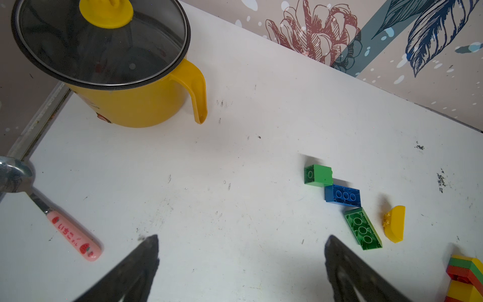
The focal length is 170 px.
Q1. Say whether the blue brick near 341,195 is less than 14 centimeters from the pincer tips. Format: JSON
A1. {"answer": false}

